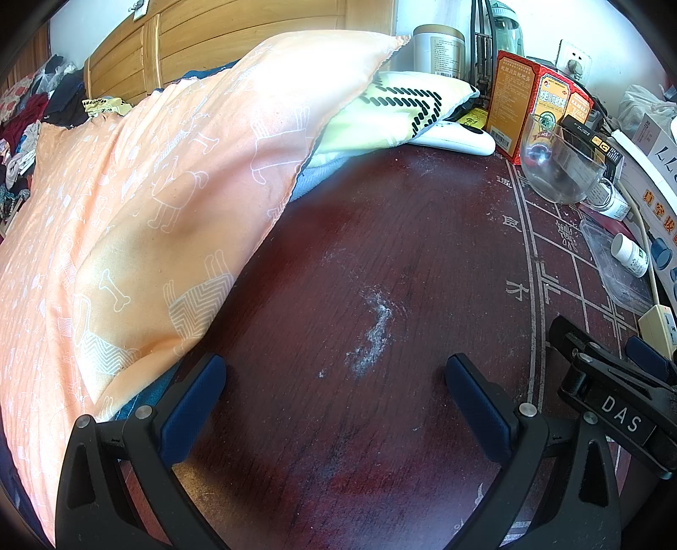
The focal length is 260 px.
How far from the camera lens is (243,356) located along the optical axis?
0.110 meters

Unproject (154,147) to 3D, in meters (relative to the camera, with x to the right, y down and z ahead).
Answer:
(-0.213, -0.157, 0.219)

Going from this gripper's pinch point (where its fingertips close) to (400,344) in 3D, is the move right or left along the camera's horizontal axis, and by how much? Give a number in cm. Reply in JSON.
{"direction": "right", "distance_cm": 2.9}

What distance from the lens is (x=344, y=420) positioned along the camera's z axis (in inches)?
3.69

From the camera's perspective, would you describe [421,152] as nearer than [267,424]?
No

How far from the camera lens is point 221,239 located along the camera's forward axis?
0.340 feet

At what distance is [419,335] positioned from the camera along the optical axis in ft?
0.379

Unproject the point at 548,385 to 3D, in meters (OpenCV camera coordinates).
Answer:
(0.110, 0.054, 0.094)

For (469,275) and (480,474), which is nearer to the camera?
(480,474)

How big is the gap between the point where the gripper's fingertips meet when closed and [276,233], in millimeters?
78

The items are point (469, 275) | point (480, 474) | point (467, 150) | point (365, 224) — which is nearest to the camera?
point (480, 474)

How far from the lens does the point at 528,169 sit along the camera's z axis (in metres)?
0.198

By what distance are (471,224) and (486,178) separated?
8.5cm

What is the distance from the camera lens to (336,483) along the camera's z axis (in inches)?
3.07

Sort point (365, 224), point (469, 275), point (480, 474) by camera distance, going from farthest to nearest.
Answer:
point (365, 224)
point (469, 275)
point (480, 474)

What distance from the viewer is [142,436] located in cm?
4.8

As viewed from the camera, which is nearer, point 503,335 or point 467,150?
point 503,335

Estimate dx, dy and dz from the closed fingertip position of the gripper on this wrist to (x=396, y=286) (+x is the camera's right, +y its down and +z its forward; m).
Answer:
(0.031, -0.033, 0.001)

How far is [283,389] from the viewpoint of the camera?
0.332 ft

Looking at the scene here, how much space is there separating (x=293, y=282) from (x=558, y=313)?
0.536ft

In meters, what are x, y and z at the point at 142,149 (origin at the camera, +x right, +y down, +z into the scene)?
(-0.246, -0.169, 0.231)

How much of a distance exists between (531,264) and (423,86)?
0.178 m

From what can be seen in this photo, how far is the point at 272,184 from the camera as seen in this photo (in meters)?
0.115

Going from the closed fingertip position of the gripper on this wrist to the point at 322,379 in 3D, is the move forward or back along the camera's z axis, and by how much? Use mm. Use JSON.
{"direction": "back", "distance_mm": 26}

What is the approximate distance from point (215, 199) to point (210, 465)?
11.5 centimetres

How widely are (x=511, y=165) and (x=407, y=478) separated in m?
0.313

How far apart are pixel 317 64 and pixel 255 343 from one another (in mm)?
163
